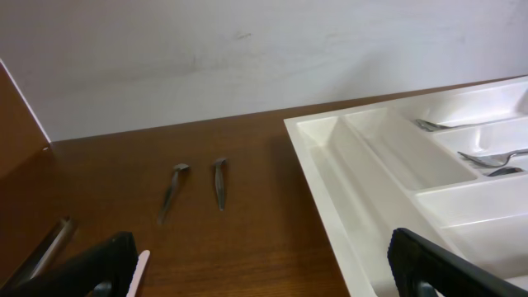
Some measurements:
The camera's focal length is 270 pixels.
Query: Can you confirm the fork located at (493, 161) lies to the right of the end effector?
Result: yes
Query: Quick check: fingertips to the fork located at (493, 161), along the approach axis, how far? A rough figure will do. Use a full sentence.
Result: In the pointing direction, the distance still to close between the jaws and the fork located at (493, 161) is 0.24 meters.
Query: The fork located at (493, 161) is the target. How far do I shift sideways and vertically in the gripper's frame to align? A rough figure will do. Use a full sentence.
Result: The alignment correction needed for the fork located at (493, 161) in the gripper frame is 0.31 meters right and 0.10 meters down.
